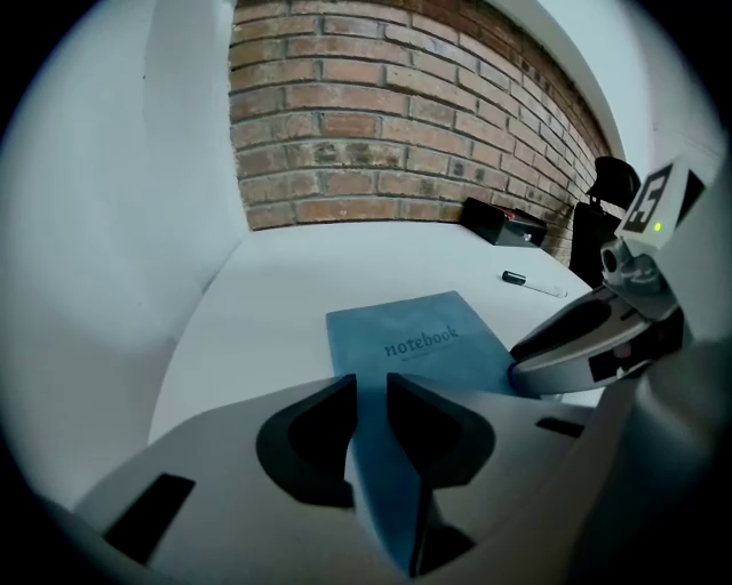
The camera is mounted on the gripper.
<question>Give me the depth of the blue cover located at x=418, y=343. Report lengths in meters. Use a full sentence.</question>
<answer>The range from the camera to the blue cover located at x=418, y=343 is 0.139 m.</answer>
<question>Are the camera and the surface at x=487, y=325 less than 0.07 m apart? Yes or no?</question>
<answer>no</answer>
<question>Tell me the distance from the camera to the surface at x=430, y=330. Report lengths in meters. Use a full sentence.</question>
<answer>In camera coordinates, the surface at x=430, y=330 has a depth of 0.149 m.</answer>
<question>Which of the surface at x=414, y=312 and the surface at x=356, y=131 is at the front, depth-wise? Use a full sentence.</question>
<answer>Measured from the camera, the closer of the surface at x=414, y=312 and the surface at x=356, y=131 is the surface at x=414, y=312.</answer>
